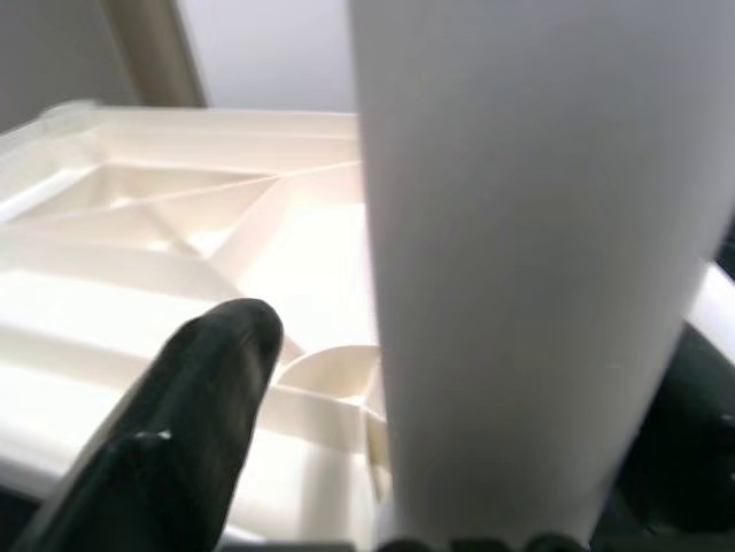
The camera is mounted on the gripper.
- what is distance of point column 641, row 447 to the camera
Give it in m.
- 0.062 m
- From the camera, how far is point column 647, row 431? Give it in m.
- 0.062 m
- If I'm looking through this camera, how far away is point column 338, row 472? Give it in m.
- 0.133 m
